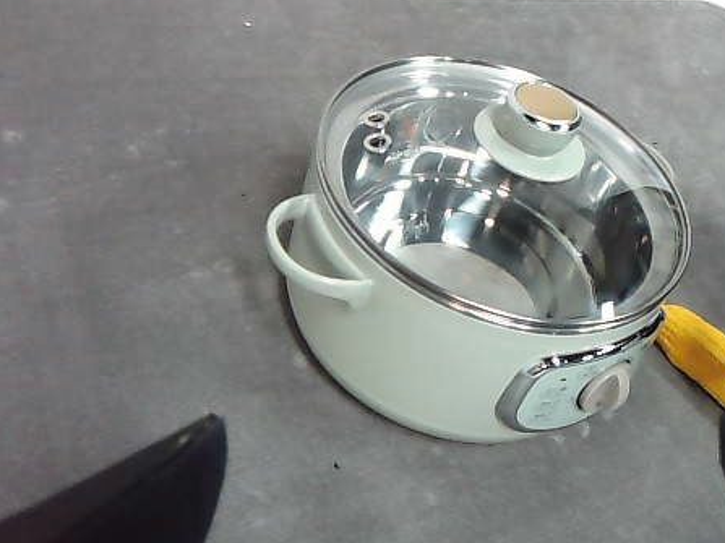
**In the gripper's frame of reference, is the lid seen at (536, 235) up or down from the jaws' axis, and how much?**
down by 90 mm

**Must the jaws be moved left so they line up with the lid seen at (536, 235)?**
no

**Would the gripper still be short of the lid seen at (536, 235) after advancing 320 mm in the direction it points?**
yes

